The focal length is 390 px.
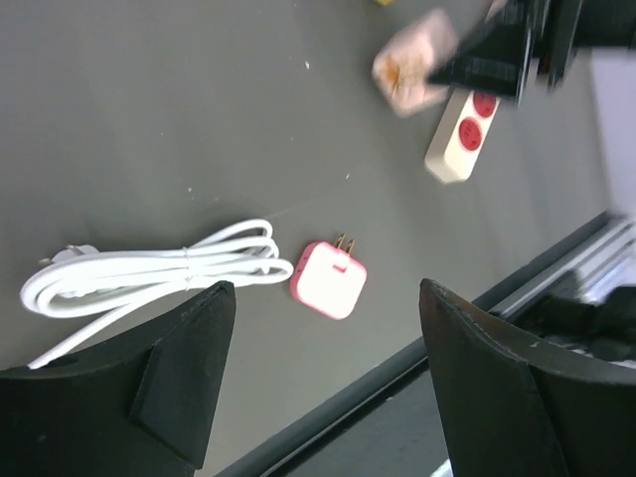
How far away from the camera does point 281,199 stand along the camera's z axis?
340mm

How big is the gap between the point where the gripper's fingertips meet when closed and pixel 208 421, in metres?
0.060

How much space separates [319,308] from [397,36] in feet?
0.951

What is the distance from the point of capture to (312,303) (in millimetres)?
340

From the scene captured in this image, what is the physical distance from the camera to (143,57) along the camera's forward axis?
0.280 m

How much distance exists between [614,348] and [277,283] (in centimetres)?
38.6

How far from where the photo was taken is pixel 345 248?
0.376 m

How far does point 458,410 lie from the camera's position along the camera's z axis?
10.2 cm

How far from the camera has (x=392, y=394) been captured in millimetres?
412

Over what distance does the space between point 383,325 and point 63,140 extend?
1.045 feet

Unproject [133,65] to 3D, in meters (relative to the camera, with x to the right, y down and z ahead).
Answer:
(-0.136, -0.125, 0.276)

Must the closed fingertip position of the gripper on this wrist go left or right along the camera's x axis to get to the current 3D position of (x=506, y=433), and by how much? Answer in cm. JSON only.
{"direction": "right", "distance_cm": 3.5}

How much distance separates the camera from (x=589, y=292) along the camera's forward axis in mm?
617

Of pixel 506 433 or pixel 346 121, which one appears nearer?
pixel 506 433

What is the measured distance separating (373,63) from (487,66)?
13.1 centimetres

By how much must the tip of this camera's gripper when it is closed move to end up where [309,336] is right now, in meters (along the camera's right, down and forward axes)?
(-0.013, 0.071, 0.210)

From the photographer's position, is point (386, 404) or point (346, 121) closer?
point (346, 121)

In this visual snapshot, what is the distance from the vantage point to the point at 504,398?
0.076 meters

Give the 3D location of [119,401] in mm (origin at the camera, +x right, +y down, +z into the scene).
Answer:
(-36, 29, 68)

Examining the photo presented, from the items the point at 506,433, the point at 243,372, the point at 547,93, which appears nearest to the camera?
the point at 506,433

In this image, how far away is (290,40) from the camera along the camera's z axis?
33.9 centimetres

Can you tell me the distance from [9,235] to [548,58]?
382mm

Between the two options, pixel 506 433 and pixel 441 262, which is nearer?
pixel 506 433

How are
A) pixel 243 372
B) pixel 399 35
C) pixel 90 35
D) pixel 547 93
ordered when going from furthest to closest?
pixel 547 93
pixel 399 35
pixel 243 372
pixel 90 35

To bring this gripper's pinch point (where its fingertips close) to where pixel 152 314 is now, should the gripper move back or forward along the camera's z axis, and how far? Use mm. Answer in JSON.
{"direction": "forward", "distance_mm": 139}

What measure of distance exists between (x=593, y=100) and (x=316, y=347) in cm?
59.7

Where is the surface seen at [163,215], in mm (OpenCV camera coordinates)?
(-120, -18, 290)
